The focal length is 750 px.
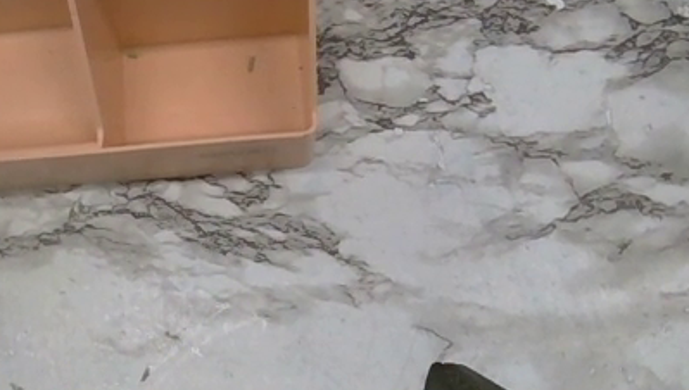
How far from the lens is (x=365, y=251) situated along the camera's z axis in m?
0.322

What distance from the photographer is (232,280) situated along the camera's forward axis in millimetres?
314

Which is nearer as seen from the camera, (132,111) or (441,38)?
(132,111)

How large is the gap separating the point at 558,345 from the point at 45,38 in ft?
0.812

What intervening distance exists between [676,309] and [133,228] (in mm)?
230

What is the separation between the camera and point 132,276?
0.311 metres

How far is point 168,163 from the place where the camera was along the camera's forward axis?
0.994ft

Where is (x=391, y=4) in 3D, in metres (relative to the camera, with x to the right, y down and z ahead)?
(0.019, -0.084, 0.350)

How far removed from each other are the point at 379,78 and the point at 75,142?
0.439 ft

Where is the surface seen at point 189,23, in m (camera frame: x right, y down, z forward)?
(-0.066, -0.072, 0.319)

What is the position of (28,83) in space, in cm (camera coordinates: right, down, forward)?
(-13.0, -4.6, 30.0)

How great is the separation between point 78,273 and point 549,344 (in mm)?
201

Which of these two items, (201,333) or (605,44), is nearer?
(201,333)

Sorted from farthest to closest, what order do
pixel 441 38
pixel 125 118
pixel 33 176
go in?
pixel 441 38
pixel 125 118
pixel 33 176

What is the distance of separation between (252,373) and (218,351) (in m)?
0.017

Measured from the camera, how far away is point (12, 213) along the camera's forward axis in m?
0.313

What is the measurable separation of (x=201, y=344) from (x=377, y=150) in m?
0.112

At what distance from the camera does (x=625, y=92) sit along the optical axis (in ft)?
1.141

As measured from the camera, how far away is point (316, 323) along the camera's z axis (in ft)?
1.024

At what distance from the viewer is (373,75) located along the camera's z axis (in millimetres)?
341

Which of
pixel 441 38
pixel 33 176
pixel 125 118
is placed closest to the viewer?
pixel 33 176

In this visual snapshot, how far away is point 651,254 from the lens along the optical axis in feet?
1.086
